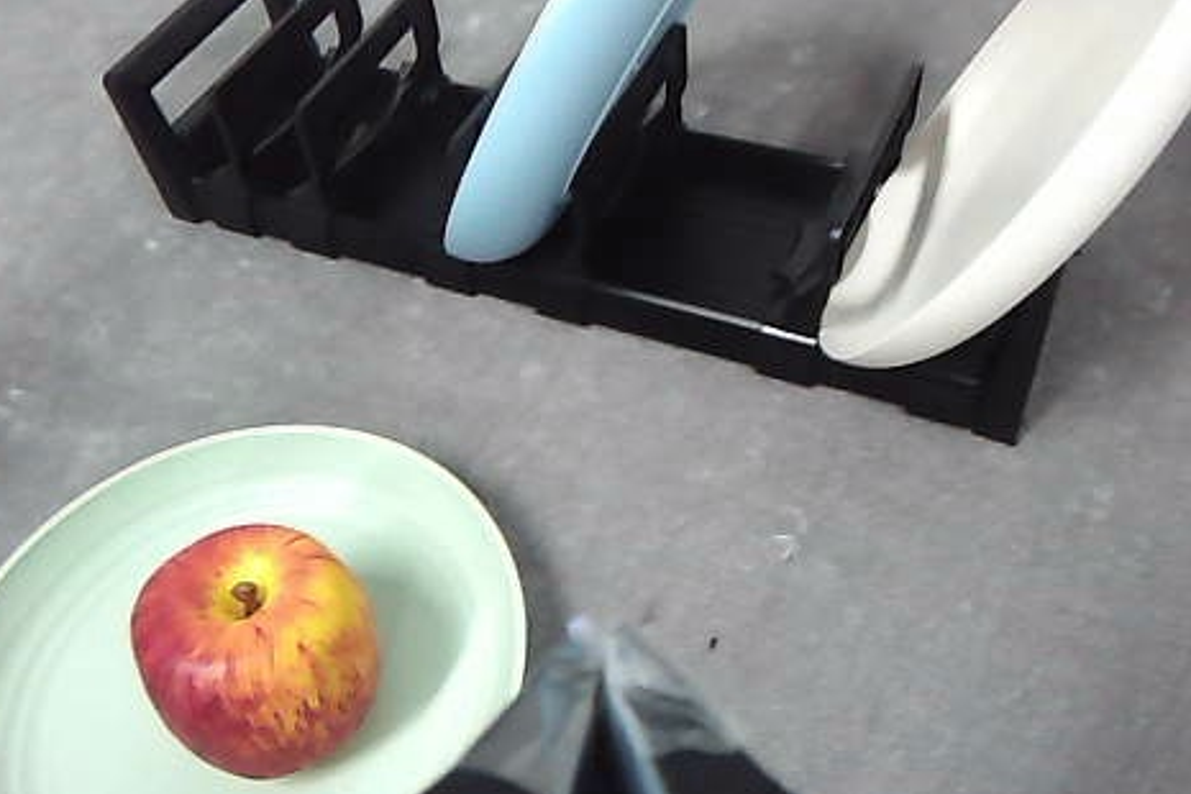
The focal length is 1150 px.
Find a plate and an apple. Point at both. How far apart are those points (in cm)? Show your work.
Plate: pixel (55, 782), depth ≈ 37.7 cm
Apple: pixel (254, 628), depth ≈ 33.2 cm
Offset across the image ≈ 9.7 cm
Depth offset = 37.7 - 33.2 = 4.5 cm
Distance = √(offset across the image² + depth offset²) = √(9.7² + 4.5²) = 10.7 cm
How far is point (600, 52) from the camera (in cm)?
35.6
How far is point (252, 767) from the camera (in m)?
0.34
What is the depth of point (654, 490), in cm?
43.1
